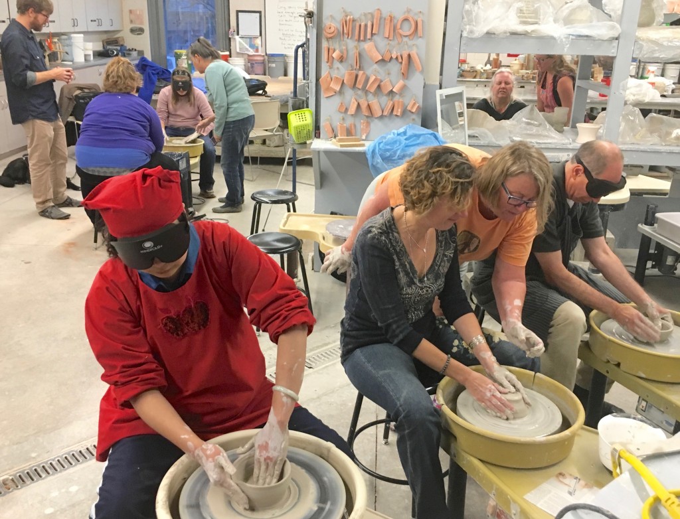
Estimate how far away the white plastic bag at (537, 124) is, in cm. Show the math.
Opposite edges: (509, 138), (570, 139)
Actual size: about 38.2 cm
Apparent size = sqrt((570 - 509)^2 + (139 - 138)^2) = 61 px
Focal length: about 580 px
Depth = focal length * actual size / apparent size = 580 * 38.2 / 61 = 363.2 cm
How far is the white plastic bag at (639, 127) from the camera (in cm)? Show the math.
Opposite edges: (618, 140), (659, 140)
Actual size: about 25.6 cm
Apparent size = 659 - 618 = 41 px
Depth = focal length * actual size / apparent size = 580 * 25.6 / 41 = 362.1 cm
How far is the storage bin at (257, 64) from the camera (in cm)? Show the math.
Opposite edges: (256, 54), (256, 75)
Actual size: about 31.2 cm
Apparent size = 75 - 54 = 21 px
Depth = focal length * actual size / apparent size = 580 * 31.2 / 21 = 861.7 cm
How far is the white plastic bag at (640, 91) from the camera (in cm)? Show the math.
Opposite edges: (625, 94), (660, 94)
Actual size: about 25.3 cm
Apparent size = 660 - 625 = 35 px
Depth = focal length * actual size / apparent size = 580 * 25.3 / 35 = 419.3 cm
